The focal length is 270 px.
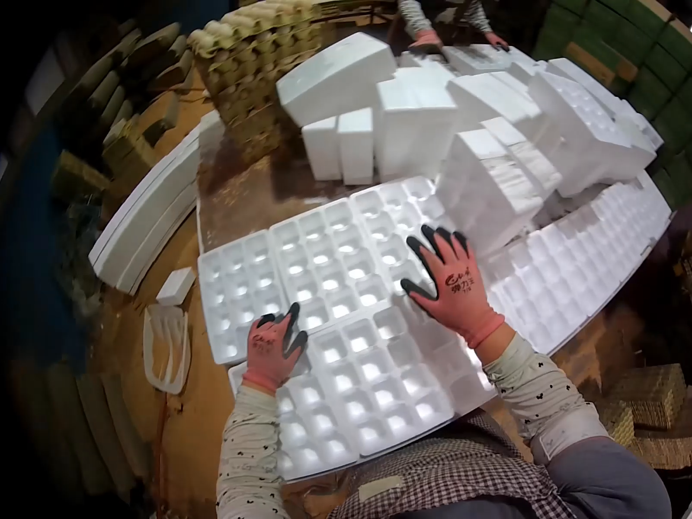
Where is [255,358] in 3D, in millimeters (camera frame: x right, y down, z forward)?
(-159, 164, 412)

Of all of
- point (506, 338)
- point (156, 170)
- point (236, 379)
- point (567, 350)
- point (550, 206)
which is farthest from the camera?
point (156, 170)

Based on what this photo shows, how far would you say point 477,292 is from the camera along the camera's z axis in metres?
0.320

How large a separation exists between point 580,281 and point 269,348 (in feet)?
2.192

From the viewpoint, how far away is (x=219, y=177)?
0.723m

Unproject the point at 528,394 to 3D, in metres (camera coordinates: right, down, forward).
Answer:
(0.213, 0.165, 0.236)

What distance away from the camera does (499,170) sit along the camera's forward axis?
0.352 meters

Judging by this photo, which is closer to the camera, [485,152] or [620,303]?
[485,152]

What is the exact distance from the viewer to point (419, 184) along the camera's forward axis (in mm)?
566

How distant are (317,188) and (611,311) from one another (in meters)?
2.148

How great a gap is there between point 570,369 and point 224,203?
195.4 cm

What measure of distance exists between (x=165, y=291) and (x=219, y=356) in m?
1.124

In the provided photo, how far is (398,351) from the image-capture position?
0.501 metres

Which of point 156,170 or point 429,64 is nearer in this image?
point 429,64

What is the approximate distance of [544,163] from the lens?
0.355 m

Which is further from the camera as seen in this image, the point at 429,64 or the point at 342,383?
the point at 429,64

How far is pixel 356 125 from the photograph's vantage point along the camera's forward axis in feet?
1.642

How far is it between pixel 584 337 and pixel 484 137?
1675 mm

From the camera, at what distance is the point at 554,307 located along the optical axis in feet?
1.387

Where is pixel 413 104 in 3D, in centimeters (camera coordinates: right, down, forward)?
(11.6, -29.7, 43.3)

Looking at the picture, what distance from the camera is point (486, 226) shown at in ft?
1.408

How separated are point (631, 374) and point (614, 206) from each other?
1560 millimetres

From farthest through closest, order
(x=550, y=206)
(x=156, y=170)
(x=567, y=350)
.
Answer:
(x=156, y=170), (x=567, y=350), (x=550, y=206)
